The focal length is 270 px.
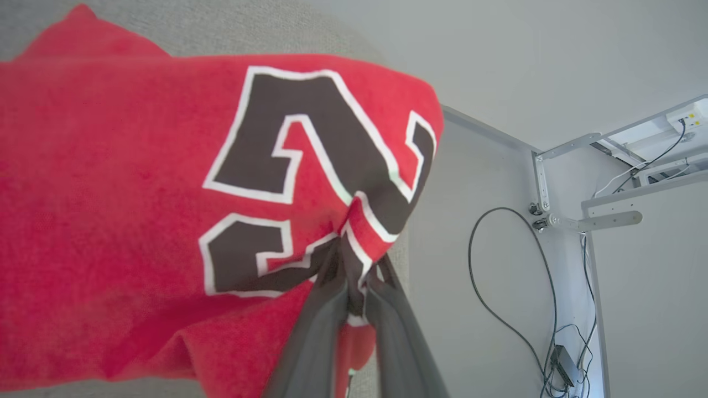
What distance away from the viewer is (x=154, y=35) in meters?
0.19

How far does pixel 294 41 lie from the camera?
0.27m

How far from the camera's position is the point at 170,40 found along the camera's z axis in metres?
0.20

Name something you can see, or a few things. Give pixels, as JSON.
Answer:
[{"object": "garment", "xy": [166, 209]}, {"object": "grey panel", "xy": [487, 232]}]
